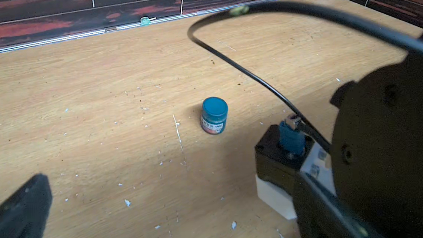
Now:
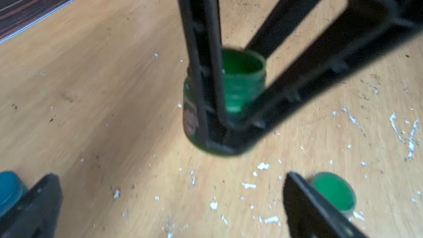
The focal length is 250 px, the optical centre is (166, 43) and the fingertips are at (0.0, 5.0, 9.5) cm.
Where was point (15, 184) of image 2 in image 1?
[225, 109]
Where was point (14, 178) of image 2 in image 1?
[225, 106]
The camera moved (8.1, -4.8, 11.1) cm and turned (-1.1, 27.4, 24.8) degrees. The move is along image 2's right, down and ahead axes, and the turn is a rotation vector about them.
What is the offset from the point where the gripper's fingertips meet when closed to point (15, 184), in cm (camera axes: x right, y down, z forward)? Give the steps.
Match in image 1: (225, 109)
Lens distortion: small
Corrected for the turn = (225, 109) rotated by (1.1, -27.4, -24.8) degrees = (128, 98)
Parallax in x = 128 - 15 = 113 px
Pixels from centre = 128 - 166 = -38 px
Depth = (focal length * move right - pixels from centre * move ahead) / parallax = (250 * 8.1 - (-38) * 11.1) / 113 = (2025 - (-421.8)) / 113 = 2446.8 / 113 = 21.7 cm
Right of the camera: about -13.3 cm
Down from the camera: about 11.6 cm
Offset = (right, down, depth) - fingertips = (-13.3, 11.6, 21.7) - (0.0, 5.0, 9.5) = (-13.3, 6.6, 12.2) cm
Would the fingertips close on that exact spot? no
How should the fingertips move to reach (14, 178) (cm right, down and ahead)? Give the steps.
Match in image 1: (225, 106)
Lens distortion: small
Corrected for the turn = (225, 106) rotated by (1.1, -27.4, -24.8) degrees = (127, 96)
Parallax in x = 127 - 14 = 113 px
Pixels from centre = 127 - 166 = -39 px
Depth = (focal length * move right - pixels from centre * move ahead) / parallax = (250 * 8.1 - (-39) * 11.1) / 113 = (2025 - (-432.9)) / 113 = 2457.9 / 113 = 21.8 cm
Right of the camera: about -13.4 cm
Down from the camera: about 11.2 cm
Offset = (right, down, depth) - fingertips = (-13.4, 11.2, 21.8) - (0.0, 5.0, 9.5) = (-13.4, 6.2, 12.3) cm
Would the fingertips close on that exact spot? no
